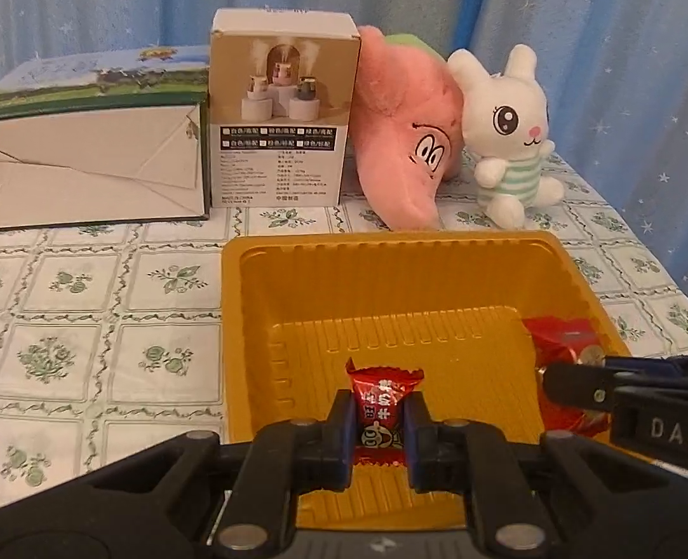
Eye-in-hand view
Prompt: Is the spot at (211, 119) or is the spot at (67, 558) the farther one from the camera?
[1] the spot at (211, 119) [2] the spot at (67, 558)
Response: 1

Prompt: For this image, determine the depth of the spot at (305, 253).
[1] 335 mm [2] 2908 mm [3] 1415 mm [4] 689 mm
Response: 1

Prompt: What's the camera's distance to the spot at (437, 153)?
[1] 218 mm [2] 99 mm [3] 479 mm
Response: 3

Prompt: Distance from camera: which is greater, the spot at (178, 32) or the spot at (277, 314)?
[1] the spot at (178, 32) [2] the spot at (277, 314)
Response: 1

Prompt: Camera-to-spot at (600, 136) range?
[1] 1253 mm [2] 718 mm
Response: 2

